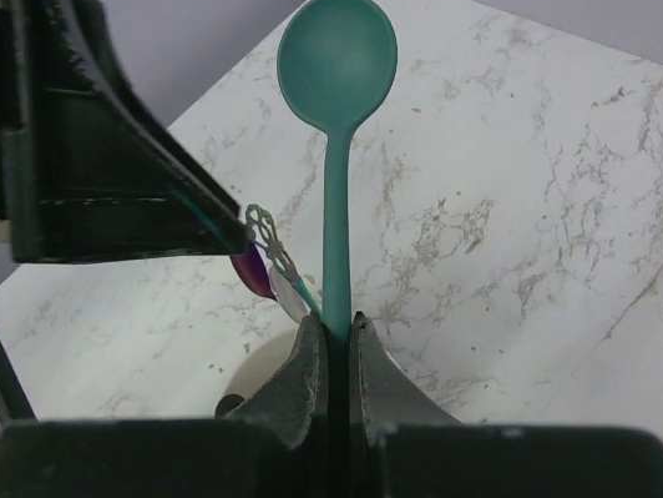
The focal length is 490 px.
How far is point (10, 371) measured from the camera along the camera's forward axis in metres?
0.580

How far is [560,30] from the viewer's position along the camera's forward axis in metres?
0.541

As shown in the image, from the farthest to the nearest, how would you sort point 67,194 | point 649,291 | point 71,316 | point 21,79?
point 71,316
point 649,291
point 67,194
point 21,79

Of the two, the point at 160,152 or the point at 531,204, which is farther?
the point at 531,204

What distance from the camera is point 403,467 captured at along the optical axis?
1.27 inches

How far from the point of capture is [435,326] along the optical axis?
0.428 meters

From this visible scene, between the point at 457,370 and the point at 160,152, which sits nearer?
the point at 160,152

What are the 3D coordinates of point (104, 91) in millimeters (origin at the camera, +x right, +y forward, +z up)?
(-80, 176, 55)

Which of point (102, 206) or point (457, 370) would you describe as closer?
point (102, 206)

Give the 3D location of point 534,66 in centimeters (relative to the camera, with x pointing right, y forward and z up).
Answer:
(22.2, 52.8, 19.9)

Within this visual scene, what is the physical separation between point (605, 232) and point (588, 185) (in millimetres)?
51

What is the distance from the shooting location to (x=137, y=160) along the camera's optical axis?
0.631 ft

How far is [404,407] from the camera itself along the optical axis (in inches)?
3.18

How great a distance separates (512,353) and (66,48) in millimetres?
364

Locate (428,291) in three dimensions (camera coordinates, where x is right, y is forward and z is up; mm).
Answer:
(89, 446, -39)

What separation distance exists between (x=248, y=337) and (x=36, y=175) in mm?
335

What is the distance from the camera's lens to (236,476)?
3.2 centimetres

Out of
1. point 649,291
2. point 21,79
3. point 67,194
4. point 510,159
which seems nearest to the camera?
point 21,79

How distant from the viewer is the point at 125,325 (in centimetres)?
54.9

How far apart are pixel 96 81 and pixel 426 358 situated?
1.089 feet

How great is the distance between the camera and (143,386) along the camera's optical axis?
19.75 inches

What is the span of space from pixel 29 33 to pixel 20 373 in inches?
20.84

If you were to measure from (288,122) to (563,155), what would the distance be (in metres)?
0.322
